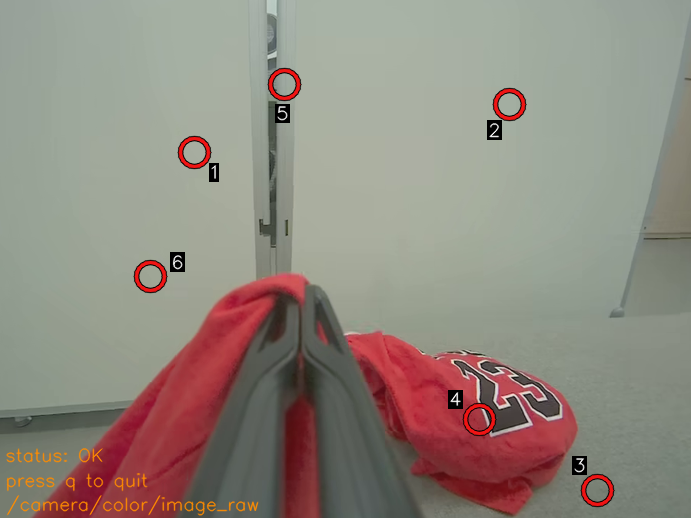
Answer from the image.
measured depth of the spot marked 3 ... 34.1 cm
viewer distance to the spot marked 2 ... 90.3 cm
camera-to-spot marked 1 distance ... 72.5 cm
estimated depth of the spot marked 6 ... 75.4 cm
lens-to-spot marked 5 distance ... 74.9 cm
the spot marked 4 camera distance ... 31.4 cm
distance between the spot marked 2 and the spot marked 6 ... 87.9 cm
